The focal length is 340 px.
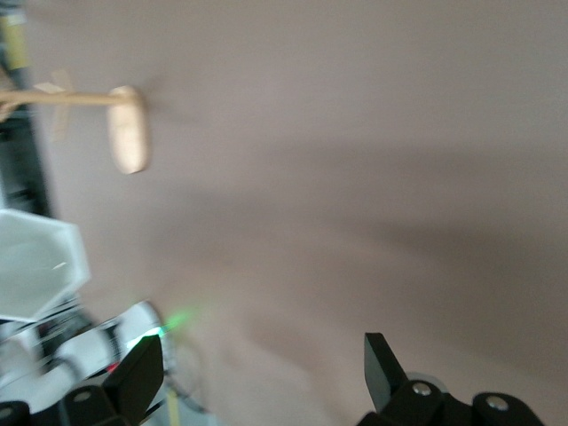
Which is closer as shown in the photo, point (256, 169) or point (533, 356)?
point (533, 356)

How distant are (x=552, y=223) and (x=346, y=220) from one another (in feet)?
0.855

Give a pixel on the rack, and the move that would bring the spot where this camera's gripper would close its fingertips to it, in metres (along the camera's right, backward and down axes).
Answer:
[126,130], offset (-0.416, -0.749, -0.283)

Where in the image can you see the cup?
(35, 262)

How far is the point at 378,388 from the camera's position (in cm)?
12.5

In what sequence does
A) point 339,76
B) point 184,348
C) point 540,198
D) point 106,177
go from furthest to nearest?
point 106,177 → point 184,348 → point 339,76 → point 540,198

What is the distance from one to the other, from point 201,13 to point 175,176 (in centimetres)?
35.7

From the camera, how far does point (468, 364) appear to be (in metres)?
0.471

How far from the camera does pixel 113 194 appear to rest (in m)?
1.073

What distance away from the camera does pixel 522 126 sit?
37.2 cm

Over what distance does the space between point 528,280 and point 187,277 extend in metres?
0.742

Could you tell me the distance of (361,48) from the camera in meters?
0.466

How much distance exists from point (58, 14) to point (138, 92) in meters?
0.487

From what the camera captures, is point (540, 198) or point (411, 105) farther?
point (411, 105)

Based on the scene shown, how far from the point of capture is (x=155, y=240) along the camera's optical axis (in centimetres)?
96.3

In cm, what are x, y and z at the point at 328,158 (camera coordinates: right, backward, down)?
(6.7, -53.9, -8.8)

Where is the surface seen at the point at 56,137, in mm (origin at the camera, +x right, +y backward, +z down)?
(-867, -1283, -292)

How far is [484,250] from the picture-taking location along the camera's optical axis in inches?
16.76

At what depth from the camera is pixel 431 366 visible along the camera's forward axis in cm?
50.8
